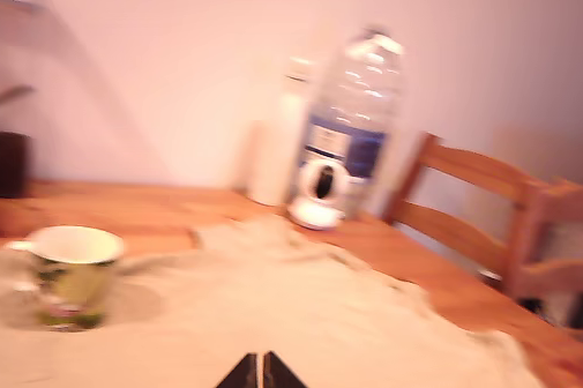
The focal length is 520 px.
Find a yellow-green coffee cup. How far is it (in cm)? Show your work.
Position in the image: (81, 286)
Endpoints: (56, 226), (98, 324)
Apparent span = √((98 − 56)² + (324 − 226)²) = 107 px
Actual span ≈ 10.8 cm
Distance from the camera = focal length × actual span ÷ apparent span = 520 × 10.8 ÷ 107 = 52.5 cm
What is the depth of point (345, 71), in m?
0.904
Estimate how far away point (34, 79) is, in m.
0.797
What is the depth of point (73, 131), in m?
0.861
